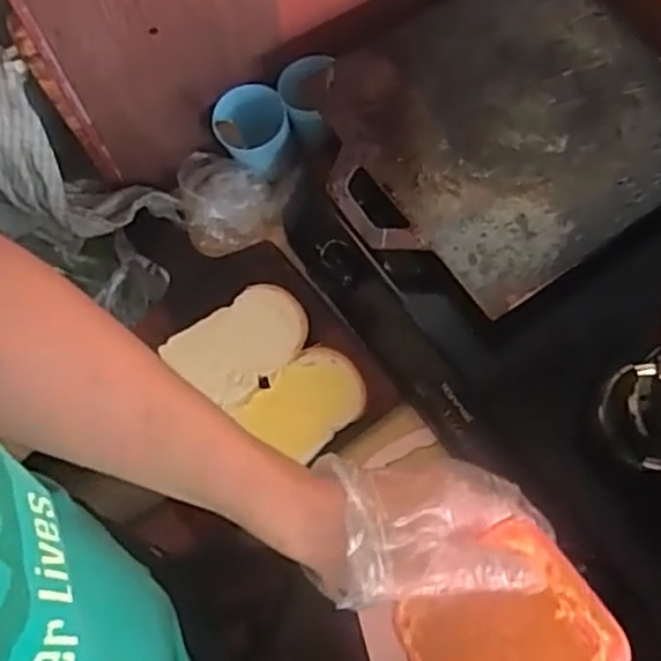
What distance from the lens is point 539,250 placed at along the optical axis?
580 millimetres

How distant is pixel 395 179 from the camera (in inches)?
24.44

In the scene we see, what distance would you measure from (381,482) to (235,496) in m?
0.081

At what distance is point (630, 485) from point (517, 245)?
23.3 cm

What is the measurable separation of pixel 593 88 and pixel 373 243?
254 mm

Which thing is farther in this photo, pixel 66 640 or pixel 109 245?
pixel 109 245

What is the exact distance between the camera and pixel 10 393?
36.7 centimetres

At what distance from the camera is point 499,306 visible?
567 millimetres

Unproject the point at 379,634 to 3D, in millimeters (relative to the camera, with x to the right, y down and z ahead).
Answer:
(44, 266, 620)

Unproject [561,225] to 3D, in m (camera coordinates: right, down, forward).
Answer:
(0.193, -0.087, 0.583)

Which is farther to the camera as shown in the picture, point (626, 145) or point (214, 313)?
point (214, 313)

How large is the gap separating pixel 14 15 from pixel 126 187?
0.736 feet

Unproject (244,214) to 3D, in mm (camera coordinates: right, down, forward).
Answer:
(-88, -121, 757)

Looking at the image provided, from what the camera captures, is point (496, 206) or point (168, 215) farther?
point (168, 215)

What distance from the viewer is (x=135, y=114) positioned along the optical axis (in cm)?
72.6

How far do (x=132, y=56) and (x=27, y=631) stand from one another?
53.8 centimetres

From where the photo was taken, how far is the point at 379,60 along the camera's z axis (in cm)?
66.2

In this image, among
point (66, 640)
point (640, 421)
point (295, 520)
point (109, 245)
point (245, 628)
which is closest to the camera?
point (66, 640)

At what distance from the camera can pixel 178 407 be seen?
381 mm

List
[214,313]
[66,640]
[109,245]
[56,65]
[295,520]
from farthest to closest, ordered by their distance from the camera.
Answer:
1. [109,245]
2. [214,313]
3. [56,65]
4. [295,520]
5. [66,640]

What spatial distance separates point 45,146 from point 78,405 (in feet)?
1.232

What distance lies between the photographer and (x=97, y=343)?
38.7 centimetres

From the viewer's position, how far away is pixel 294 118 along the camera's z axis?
73.5cm
